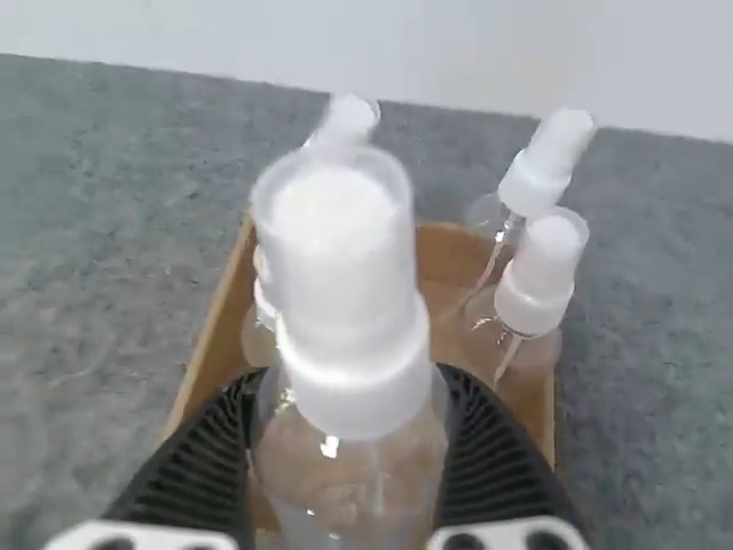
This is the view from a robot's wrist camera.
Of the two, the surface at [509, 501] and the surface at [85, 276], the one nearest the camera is the surface at [509, 501].
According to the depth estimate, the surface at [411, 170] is 0.432 meters from the camera.
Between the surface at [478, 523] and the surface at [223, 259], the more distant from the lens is the surface at [223, 259].
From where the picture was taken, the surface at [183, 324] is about 0.338 meters away.
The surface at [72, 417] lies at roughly 0.299 meters from the camera.
